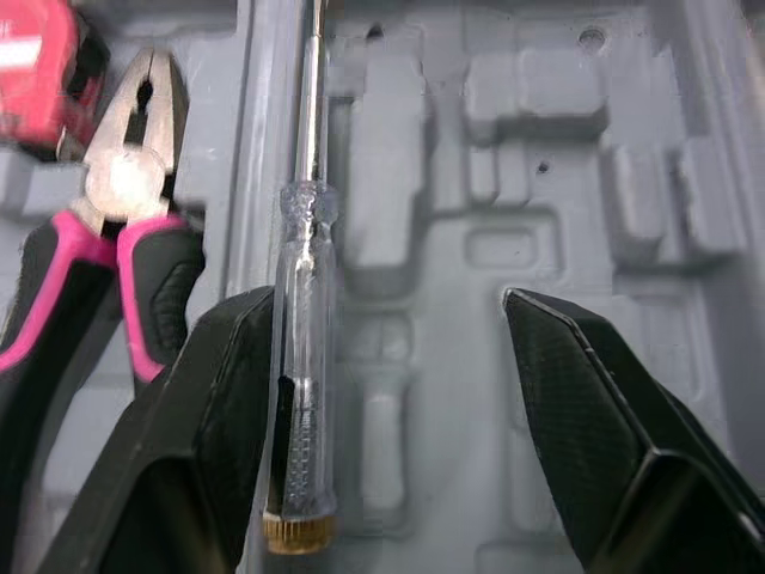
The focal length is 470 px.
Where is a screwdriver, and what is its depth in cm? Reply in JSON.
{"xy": [299, 514], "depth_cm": 8.5}
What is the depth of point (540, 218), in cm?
12.7
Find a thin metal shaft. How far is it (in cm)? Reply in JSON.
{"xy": [312, 130], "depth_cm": 12.4}
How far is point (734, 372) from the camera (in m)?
0.106
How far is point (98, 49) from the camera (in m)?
0.146
